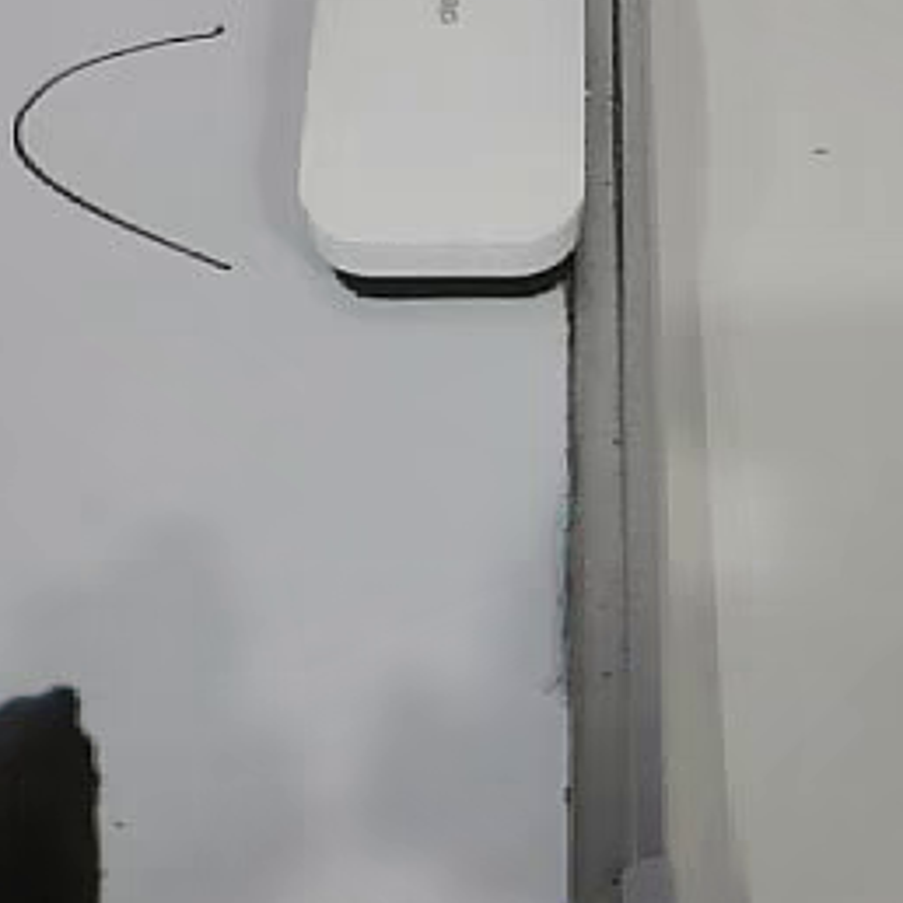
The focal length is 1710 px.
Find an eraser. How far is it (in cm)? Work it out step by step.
Position in the image: (439, 75)
Edge pixels: (306, 75), (589, 75)
Apparent span = 589 − 306 = 283 px
Real span ≈ 6.4 cm
Depth = focal length × real span ÷ apparent span = 1710 × 6.4 ÷ 283 = 38.7 cm
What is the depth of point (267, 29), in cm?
43.0
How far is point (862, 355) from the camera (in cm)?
38.4
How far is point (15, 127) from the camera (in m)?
0.412
